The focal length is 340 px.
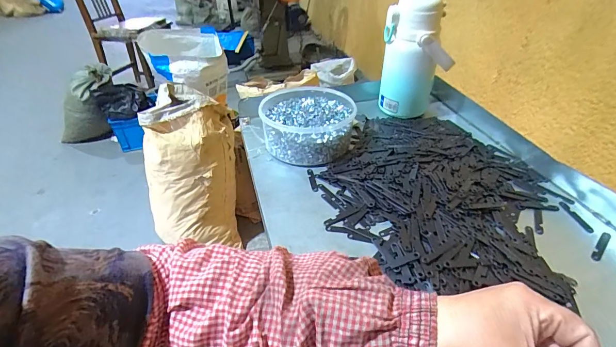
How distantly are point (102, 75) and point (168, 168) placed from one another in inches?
46.60

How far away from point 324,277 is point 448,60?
1.562ft

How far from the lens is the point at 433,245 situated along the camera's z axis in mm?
378

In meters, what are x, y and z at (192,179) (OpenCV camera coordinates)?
(-0.405, 0.023, 1.200)

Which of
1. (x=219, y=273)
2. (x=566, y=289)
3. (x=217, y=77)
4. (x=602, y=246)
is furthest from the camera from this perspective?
(x=217, y=77)

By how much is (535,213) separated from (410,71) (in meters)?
0.301

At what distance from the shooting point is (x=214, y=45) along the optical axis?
61.18 inches

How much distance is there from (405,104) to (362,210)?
28.5 centimetres

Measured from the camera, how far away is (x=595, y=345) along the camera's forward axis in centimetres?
21.8

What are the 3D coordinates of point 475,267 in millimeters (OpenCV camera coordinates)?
(173, 97, 354)

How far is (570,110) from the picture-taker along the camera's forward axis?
124.8 cm

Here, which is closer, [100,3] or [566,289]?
[566,289]

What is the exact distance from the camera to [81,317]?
21.9 cm

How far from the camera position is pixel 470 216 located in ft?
1.356

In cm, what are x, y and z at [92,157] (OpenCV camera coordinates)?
(-133.0, -10.0, 211.9)

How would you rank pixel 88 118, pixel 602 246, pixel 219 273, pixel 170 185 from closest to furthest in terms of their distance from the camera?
pixel 219 273 → pixel 602 246 → pixel 170 185 → pixel 88 118

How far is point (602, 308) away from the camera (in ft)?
1.109

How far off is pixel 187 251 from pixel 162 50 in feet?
5.092

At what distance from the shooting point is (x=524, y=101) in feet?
4.467

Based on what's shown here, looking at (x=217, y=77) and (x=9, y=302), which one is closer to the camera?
(x=9, y=302)

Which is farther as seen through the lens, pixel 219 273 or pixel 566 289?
pixel 566 289

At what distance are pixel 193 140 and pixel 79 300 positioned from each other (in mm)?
986

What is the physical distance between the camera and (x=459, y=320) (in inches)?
9.05
